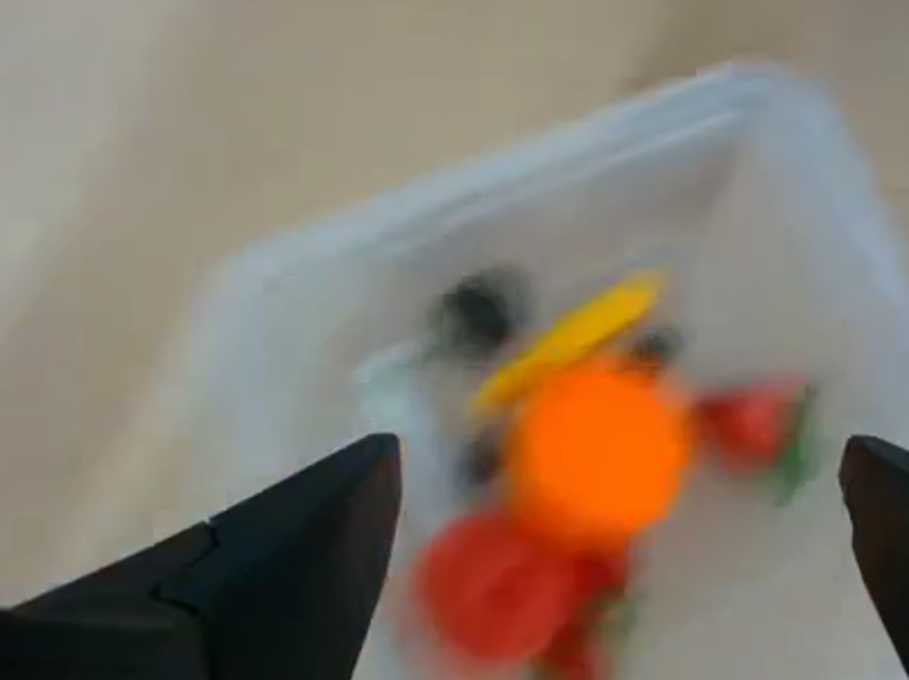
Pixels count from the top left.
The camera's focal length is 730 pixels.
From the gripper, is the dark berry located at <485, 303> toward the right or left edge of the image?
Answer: Left
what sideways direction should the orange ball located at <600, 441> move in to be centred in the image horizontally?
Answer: Left
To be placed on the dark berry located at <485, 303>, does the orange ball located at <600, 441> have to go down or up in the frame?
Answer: Up
